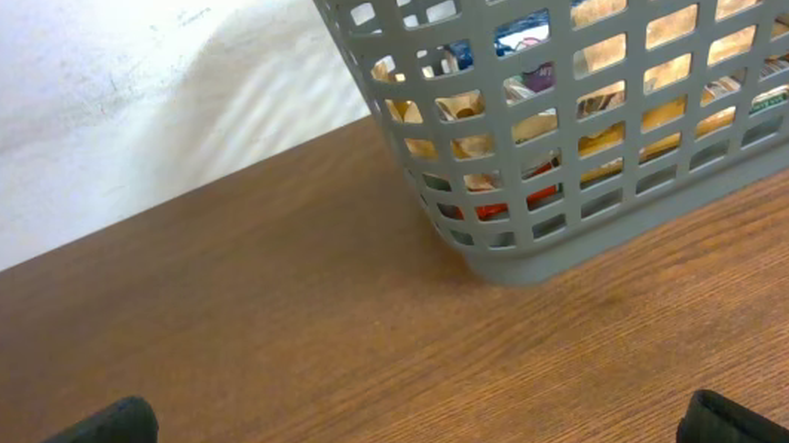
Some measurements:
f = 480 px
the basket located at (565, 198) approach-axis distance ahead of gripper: 7 inches
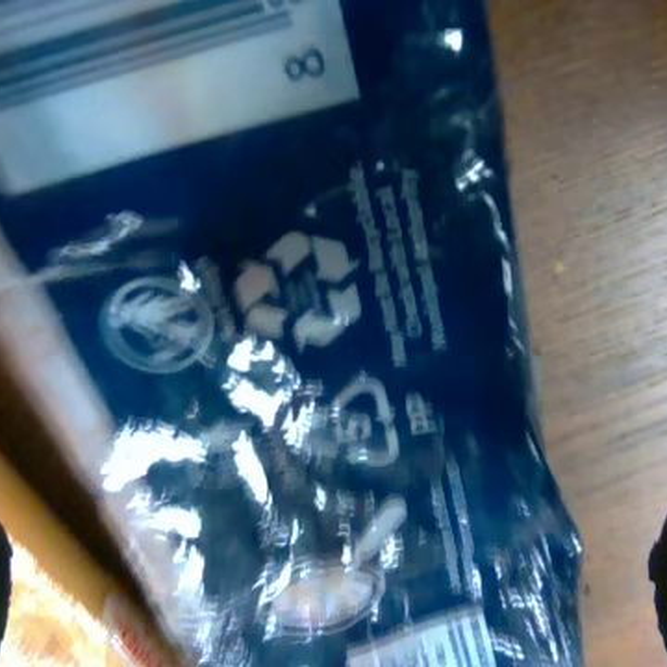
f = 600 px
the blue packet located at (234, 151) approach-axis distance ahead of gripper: 2 inches
